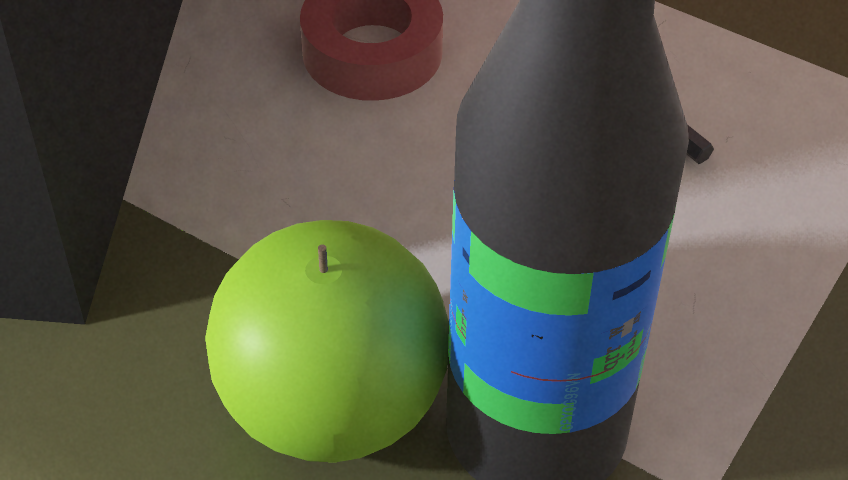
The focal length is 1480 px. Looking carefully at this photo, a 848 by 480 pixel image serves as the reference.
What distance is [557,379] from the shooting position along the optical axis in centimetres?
41.7

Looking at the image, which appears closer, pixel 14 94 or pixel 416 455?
pixel 14 94

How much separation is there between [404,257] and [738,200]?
159mm

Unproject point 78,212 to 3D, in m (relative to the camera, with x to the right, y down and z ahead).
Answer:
(-0.115, -0.009, 0.495)

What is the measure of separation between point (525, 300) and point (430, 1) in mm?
232

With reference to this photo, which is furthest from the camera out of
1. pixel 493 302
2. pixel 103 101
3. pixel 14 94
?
pixel 103 101

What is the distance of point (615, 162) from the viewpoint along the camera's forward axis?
35.8cm

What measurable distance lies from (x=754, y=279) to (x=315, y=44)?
19.0cm

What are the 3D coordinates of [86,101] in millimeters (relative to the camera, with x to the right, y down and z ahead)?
(-113, -46, 495)

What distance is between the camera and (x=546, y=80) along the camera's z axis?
349mm

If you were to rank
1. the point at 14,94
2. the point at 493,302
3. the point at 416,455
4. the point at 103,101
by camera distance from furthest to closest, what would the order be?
the point at 103,101 > the point at 416,455 > the point at 14,94 > the point at 493,302

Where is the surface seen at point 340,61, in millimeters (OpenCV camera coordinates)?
(-32, -69, 573)

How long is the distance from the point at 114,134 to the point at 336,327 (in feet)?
0.484

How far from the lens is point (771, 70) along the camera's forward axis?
23.56 inches

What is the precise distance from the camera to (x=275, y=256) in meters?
0.446

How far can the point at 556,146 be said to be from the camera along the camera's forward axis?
1.166ft

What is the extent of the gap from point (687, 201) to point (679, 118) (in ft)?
0.604

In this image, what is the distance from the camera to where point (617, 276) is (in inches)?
15.21

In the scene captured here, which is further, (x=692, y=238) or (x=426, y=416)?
(x=692, y=238)

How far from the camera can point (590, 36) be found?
1.110 ft

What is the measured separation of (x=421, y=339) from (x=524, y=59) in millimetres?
119

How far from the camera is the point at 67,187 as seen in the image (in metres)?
0.481

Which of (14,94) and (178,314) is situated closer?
(14,94)
